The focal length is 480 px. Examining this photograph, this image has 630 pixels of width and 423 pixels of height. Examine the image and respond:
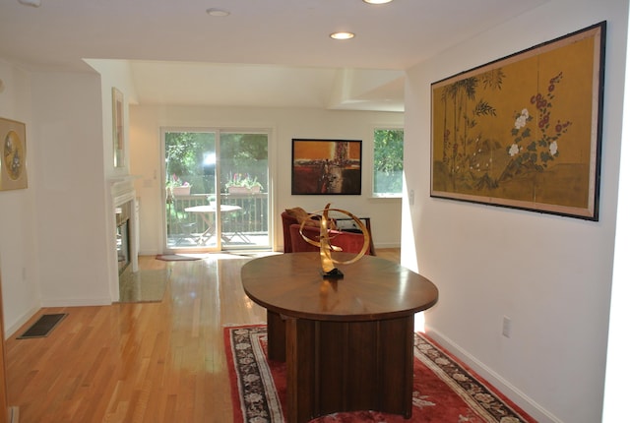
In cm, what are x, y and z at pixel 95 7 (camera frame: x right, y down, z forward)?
(-115, -107, 251)

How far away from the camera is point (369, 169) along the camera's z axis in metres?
7.79

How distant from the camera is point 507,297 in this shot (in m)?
2.74

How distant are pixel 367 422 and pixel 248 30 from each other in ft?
7.63

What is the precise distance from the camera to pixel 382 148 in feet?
25.8

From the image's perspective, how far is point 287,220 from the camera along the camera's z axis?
19.6ft

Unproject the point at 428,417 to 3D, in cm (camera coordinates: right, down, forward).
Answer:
(60, 108, 252)

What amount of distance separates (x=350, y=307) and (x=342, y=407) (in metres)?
0.73

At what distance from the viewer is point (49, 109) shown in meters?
4.41

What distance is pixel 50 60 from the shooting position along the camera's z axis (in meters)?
3.88

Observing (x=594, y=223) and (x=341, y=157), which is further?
(x=341, y=157)

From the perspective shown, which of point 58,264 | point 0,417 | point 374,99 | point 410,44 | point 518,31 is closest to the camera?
point 0,417

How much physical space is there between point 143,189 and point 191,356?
4.38 meters

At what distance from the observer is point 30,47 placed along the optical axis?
3.44 metres

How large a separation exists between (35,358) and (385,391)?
2428 millimetres

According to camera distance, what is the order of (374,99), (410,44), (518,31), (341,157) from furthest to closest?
(341,157)
(374,99)
(410,44)
(518,31)

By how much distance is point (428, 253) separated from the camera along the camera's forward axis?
3730mm

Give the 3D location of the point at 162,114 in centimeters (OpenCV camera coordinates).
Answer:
(-226, -144, 712)

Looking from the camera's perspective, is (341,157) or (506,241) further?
(341,157)

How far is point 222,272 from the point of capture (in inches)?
236

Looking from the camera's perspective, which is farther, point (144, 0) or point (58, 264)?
point (58, 264)

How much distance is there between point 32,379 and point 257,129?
5087 millimetres

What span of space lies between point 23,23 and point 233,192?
474 cm
